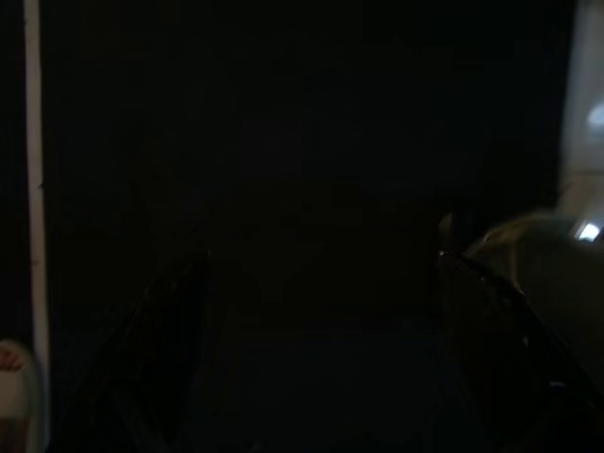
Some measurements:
Operator: Please compute the straight-line distance between point (476, 323) and point (585, 199). Use metres.
Robot: approx. 0.592 m
Operator: I'm wondering how far point (584, 204) is from point (52, 335). Use metres.
Robot: approx. 0.884 m
Operator: Point (584, 204) — depth, in metres?
Robot: approx. 0.547 m
Operator: In terms of distance from the camera, does point (37, 123) exceed point (588, 114)? Reply YES or NO.
Robot: YES
Operator: Estimate the camera's range to point (585, 199). Use metres.
Robot: approx. 0.547 m
Operator: Would you say point (52, 335) is behind point (476, 323), depth-wise, from the camera's view? Reply YES or NO.
Robot: YES
